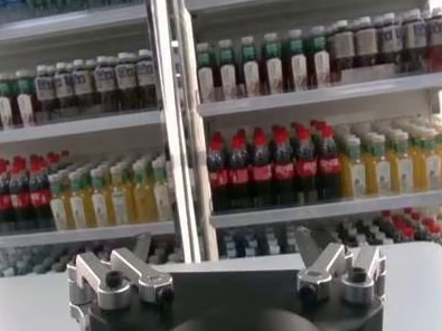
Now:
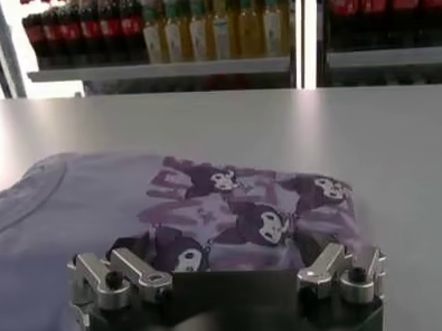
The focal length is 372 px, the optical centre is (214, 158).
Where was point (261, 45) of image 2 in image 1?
[154, 211]
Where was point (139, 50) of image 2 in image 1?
[46, 219]
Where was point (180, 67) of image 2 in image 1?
[84, 233]
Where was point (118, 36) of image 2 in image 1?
[26, 207]
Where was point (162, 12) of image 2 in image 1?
[68, 186]
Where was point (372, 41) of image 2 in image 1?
[243, 205]
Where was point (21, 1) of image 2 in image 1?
out of view
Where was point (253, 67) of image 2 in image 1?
[148, 230]
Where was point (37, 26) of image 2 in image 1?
out of view
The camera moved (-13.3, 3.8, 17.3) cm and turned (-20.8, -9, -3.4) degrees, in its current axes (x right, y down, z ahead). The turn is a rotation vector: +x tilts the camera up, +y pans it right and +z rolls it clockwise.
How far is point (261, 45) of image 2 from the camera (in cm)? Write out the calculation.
Match in image 1: (154, 211)
Lens distortion: small
Corrected for the turn = (154, 211) rotated by (20.8, 9, 3.4) degrees = (214, 72)
Shift in x = 214 - 261 = -47 px
Pixels from centre = 214 - 214 = 0 px
Depth = (focal length * move right - pixels from centre * move ahead) / shift = (372 * (-13.3) - 0 * 17.3) / (-47) = (-4947.6 - 0) / (-47) = -4947.6 / (-47) = 105.3 cm
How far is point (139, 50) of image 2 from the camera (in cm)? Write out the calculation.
Match in image 1: (46, 219)
Lens distortion: small
Corrected for the turn = (46, 219) rotated by (20.8, 9, 3.4) degrees = (112, 75)
Shift in x = 112 - 139 = -27 px
Pixels from centre = 112 - 214 = -102 px
Depth = (focal length * move right - pixels from centre * move ahead) / shift = (372 * (-13.3) - (-102) * 17.3) / (-27) = (-4947.6 - (-1764.6)) / (-27) = -3183 / (-27) = 117.9 cm
